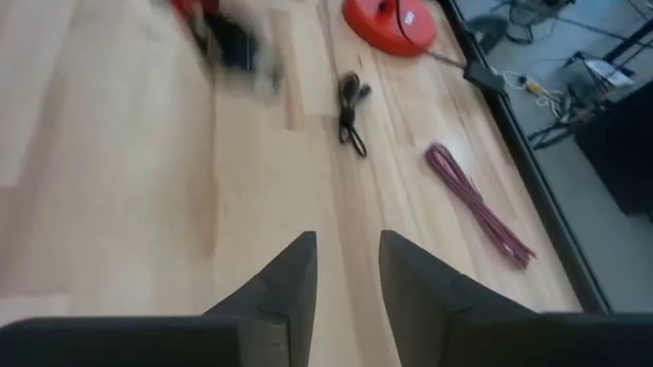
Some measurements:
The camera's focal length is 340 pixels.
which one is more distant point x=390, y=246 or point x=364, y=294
Point x=364, y=294.
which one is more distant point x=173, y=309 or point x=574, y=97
Point x=574, y=97.
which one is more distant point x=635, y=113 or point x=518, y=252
Point x=635, y=113.
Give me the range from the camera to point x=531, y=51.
2722 millimetres.
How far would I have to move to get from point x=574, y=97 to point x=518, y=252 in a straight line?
2692 millimetres.
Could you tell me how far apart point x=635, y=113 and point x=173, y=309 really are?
2563 millimetres.
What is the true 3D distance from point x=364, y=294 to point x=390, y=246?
220 millimetres.
